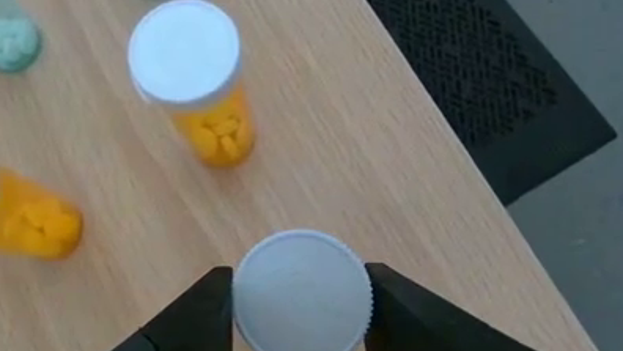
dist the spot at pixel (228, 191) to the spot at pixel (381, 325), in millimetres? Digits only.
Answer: 92
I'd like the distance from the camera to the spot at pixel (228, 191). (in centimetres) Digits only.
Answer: 17
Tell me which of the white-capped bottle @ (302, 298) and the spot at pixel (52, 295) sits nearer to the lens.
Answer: white-capped bottle @ (302, 298)
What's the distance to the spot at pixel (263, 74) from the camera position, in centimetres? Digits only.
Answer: 18
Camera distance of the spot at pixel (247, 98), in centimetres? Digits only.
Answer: 18
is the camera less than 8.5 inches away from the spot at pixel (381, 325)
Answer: yes
